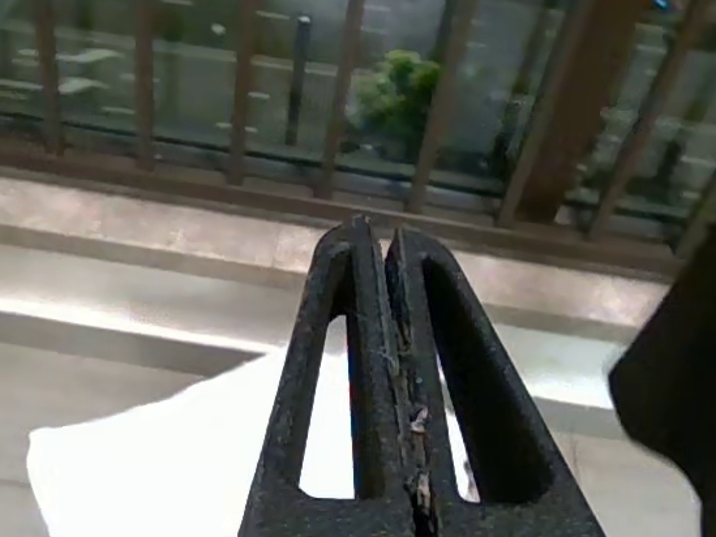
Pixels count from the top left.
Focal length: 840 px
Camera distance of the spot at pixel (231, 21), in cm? Approximately 104.5 cm.
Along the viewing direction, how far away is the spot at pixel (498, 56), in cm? About 107.1 cm.
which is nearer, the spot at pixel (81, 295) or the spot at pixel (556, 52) That's the spot at pixel (556, 52).
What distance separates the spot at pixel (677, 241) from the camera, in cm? 121.7 cm.
